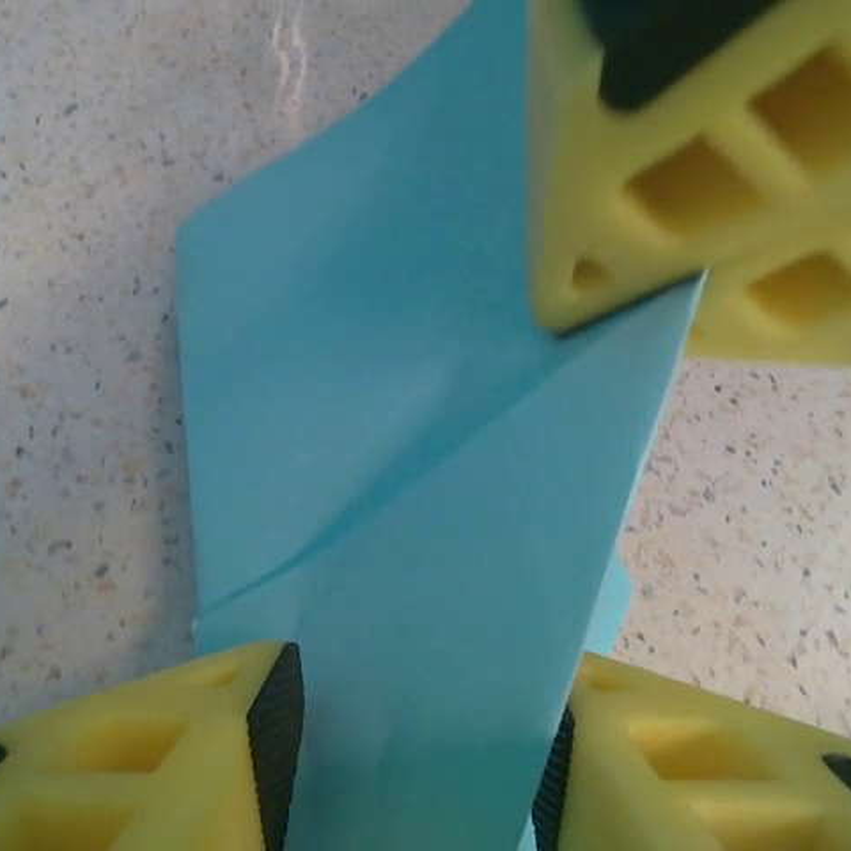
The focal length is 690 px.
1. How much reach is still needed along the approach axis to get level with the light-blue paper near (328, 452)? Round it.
4 cm
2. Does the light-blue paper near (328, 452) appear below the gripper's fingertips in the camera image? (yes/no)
no
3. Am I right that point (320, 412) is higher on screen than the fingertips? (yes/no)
yes
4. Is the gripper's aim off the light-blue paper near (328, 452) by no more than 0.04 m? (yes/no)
yes
